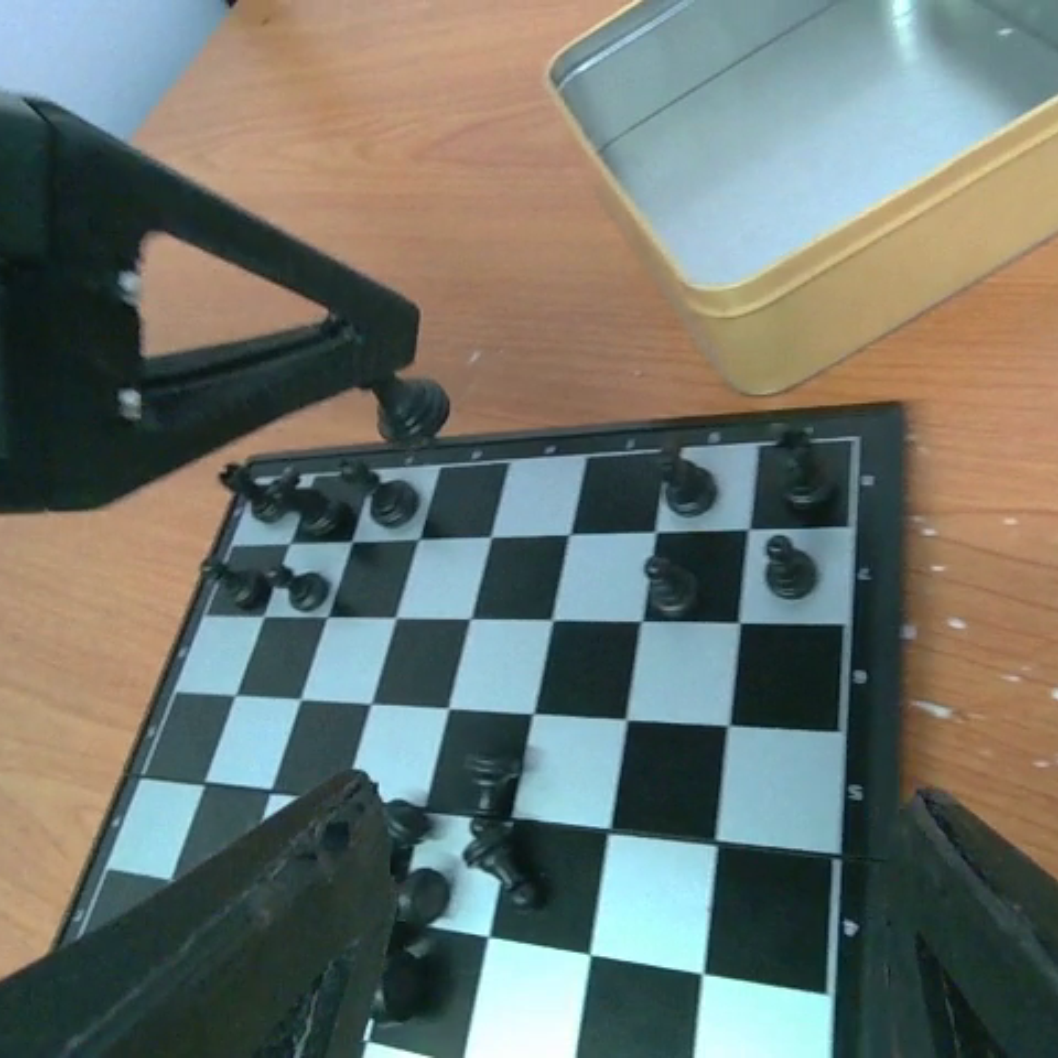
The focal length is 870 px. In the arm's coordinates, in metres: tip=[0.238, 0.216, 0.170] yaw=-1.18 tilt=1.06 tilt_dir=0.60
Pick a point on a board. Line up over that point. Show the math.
Board: at (706, 799)
Going straight down, the gripper lands at: (855, 939)
Offset right in the picture ≈ -0.037 m
Offset up in the picture ≈ 0.037 m
Picture right, in the arm's axes = (cos(yaw), sin(yaw)) = (cos(-1.18), sin(-1.18)) = (0.381, -0.925)
Picture up, in the arm's axes = (-sin(yaw), cos(yaw)) = (0.925, 0.381)
Move = offset right × picture right + offset up × picture up = -0.037 × (0.381, -0.925) + 0.037 × (0.925, 0.381) = (0.020, 0.048) m
Goal = tip + move = (0.238, 0.216) + (0.020, 0.048) = (0.258, 0.264) m
Distance to move = √(0.020² + 0.048²) = 0.052 m
Lined up before moving (within 0.02 m)? 0.052 ≥ 0.02, so no
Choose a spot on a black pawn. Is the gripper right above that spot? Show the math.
Black pawn: at (790, 567)
Going straight down, the gripper lands at: (855, 939)
Offset right in the picture ≈ -0.004 m
Offset up in the picture ≈ 0.097 m
Picture right, in the arm's axes = (cos(yaw), sin(yaw)) = (cos(-1.18), sin(-1.18)) = (0.381, -0.925)
Picture up, in the arm's axes = (-sin(yaw), cos(yaw)) = (0.925, 0.381)
Move = offset right × picture right + offset up × picture up = -0.004 × (0.381, -0.925) + 0.097 × (0.925, 0.381) = (0.088, 0.041) m
Goal = tip + move = (0.238, 0.216) + (0.088, 0.041) = (0.326, 0.257) m
Distance to move = √(0.088² + 0.041²) = 0.097 m
Lined up (within 0.02 m)? 0.097 ≥ 0.02, so no
